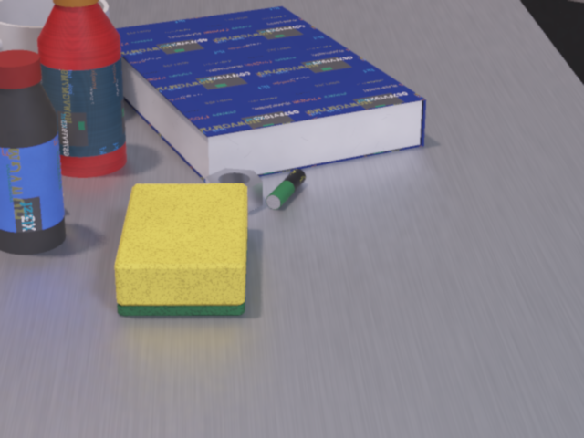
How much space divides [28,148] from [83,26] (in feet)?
0.409

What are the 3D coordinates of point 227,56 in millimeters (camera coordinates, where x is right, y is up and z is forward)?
(-48, 122, 1006)

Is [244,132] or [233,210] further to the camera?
[244,132]

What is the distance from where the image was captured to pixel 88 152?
2.902 feet

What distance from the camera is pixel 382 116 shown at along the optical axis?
0.920 m

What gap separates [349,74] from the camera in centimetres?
97.1

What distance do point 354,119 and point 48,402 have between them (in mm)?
342

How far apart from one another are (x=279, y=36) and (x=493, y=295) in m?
0.371

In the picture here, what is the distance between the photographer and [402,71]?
1081 mm

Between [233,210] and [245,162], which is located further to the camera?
[245,162]

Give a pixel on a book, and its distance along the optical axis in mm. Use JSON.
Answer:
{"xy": [263, 93], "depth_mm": 935}

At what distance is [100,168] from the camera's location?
0.892 m

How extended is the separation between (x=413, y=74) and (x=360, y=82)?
0.131 metres

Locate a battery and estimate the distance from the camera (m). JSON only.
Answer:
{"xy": [286, 189], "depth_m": 0.854}

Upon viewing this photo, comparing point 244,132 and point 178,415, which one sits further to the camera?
point 244,132

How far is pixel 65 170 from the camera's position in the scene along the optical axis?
89.2cm

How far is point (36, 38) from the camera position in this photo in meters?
0.930

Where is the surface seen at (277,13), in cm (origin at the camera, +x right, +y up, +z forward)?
(-1.2, 16.9, 110.3)

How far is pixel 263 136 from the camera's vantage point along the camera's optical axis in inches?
34.85
